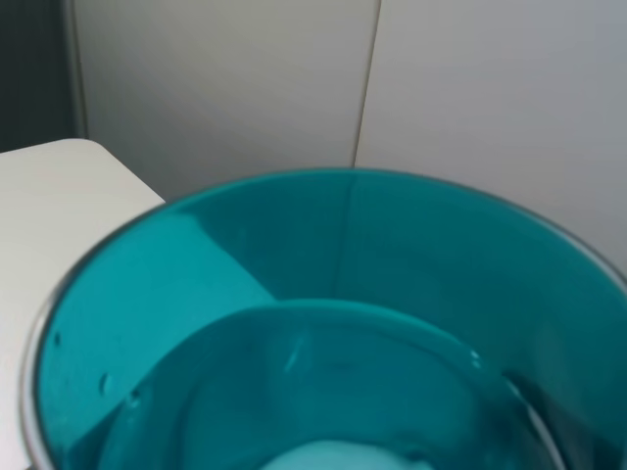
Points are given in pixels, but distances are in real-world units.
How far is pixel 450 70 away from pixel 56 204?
307mm

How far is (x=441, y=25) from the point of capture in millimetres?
363

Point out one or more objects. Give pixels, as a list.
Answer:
- cup [324,324]

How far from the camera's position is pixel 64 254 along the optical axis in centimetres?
41.9

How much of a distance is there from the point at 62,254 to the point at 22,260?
0.083 ft

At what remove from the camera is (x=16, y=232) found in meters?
0.431

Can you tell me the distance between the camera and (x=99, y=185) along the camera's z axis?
19.27 inches

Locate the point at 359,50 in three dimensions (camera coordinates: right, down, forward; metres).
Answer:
(0.030, -0.127, 0.409)

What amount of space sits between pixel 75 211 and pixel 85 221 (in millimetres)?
15

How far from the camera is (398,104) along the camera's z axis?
1.336 feet

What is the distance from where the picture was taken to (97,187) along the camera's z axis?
487mm

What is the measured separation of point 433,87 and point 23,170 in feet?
1.100

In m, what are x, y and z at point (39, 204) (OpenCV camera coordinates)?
(-0.211, -0.025, 0.460)

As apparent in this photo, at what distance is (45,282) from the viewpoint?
39.4 centimetres

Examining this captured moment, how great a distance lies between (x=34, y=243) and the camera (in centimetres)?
42.4
